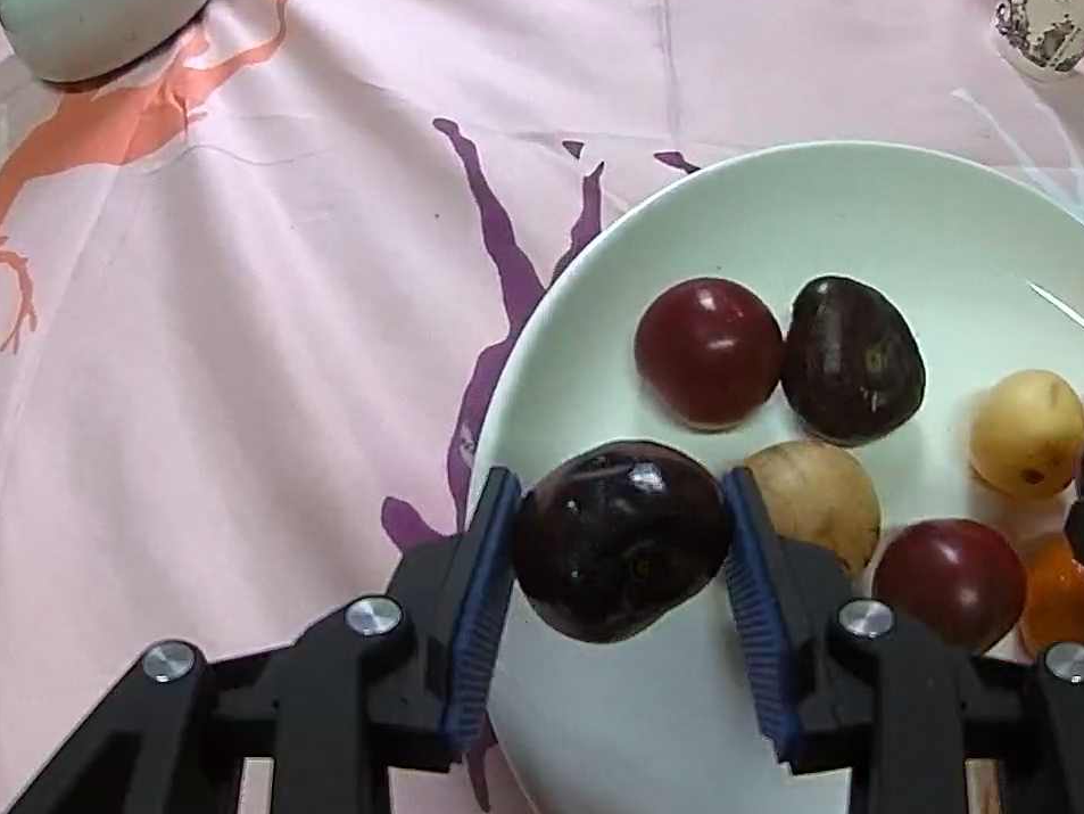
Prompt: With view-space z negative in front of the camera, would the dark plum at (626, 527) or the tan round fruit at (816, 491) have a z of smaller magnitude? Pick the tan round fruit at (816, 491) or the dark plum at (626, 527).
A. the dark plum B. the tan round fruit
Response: A.

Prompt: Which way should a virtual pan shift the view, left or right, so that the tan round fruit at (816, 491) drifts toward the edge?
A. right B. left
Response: B.

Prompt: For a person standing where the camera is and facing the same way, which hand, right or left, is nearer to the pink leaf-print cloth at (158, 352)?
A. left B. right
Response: A.

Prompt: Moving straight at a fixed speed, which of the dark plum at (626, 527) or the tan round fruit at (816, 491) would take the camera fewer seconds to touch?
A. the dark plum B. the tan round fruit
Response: A.

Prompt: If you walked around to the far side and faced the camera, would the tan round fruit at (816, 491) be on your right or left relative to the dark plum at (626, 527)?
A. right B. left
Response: B.

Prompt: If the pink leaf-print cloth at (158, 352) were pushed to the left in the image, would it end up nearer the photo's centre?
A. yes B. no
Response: B.

